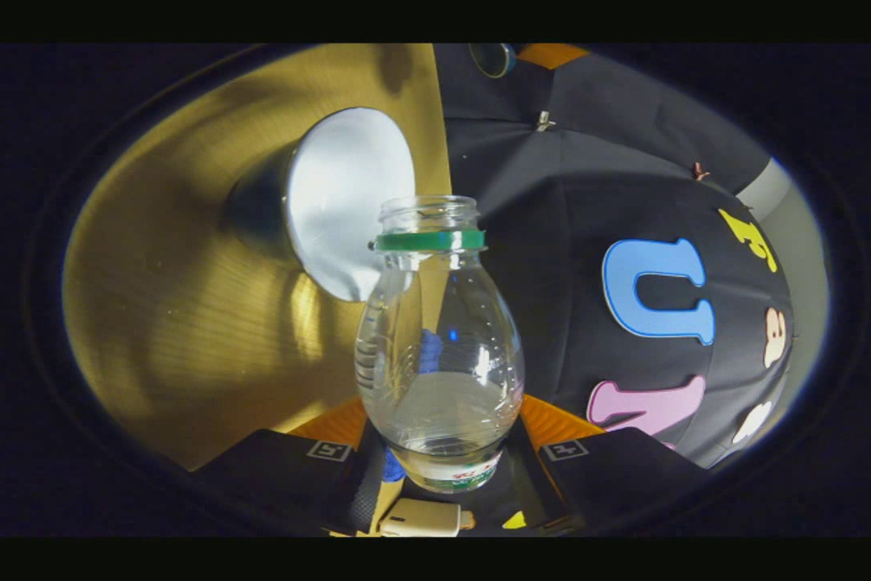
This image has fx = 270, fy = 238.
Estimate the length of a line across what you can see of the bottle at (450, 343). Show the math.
True size ~ 6.0 cm
Opposite edges: (355, 352), (518, 338)
Size in the image = sqrt((518 - 355)**2 + (352 - 338)**2) = 164 px
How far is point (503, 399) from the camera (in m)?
0.092
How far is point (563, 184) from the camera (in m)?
0.588
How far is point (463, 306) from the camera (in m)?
0.083
